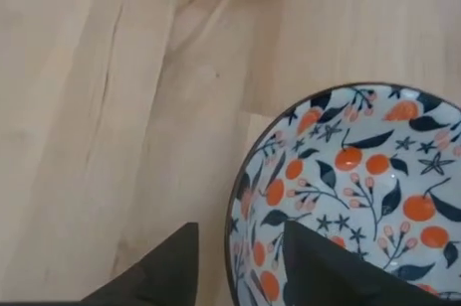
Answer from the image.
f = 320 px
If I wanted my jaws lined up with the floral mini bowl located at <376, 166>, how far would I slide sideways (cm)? right 6.6 centimeters
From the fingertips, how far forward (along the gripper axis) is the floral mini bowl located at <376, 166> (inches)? 1.9 inches
